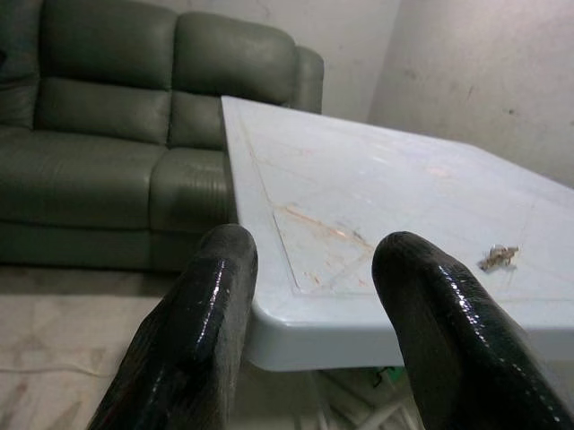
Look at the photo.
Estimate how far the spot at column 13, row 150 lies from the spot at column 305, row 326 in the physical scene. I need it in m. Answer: Best guess: 1.131 meters.
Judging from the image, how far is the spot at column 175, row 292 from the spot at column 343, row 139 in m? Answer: About 0.715 meters apart.
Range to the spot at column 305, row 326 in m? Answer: That's 0.232 meters.
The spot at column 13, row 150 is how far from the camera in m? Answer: Maybe 1.002 meters.
